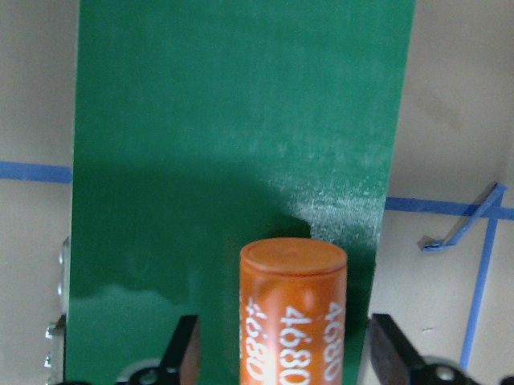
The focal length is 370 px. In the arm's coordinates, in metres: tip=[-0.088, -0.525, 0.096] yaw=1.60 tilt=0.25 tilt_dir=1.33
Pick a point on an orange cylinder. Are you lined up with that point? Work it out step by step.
Orange cylinder: at (293, 277)
Going straight down, the gripper lands at: (287, 327)
Offset right in the image ≈ -0.002 m
Offset up in the image ≈ 0.029 m
Image right, in the arm's axes = (cos(yaw), sin(yaw)) = (cos(1.60), sin(1.60)) = (-0.029, 1.000)
Image up, in the arm's axes = (-sin(yaw), cos(yaw)) = (-1.000, -0.029)
Move = offset right × image right + offset up × image up = -0.002 × (-0.029, 1.000) + 0.029 × (-1.000, -0.029) = (-0.029, -0.003) m
Target = tip + move = (-0.088, -0.525) + (-0.029, -0.003) = (-0.117, -0.528) m
Distance to move = √((-0.029)² + (-0.003)²) = 0.029 m
Lined up (within 0.02 m)? 0.029 ≥ 0.02, so no
